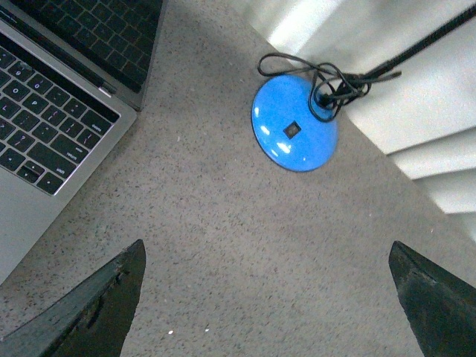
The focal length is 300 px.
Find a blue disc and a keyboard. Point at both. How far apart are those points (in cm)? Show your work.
Blue disc: at (298, 141), depth ≈ 38.2 cm
Keyboard: at (52, 122), depth ≈ 28.4 cm
Difference in the image plane ≈ 25.8 cm
Depth difference = 38.2 - 28.4 = 9.8 cm
Straight-line distance = √(difference in the image plane² + depth difference²) = √(25.8² + 9.8²) = 27.6 cm
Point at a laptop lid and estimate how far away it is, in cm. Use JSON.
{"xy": [105, 39], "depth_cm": 31.9}
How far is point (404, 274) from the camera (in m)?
0.092
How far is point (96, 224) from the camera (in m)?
0.293
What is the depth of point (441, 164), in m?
0.436
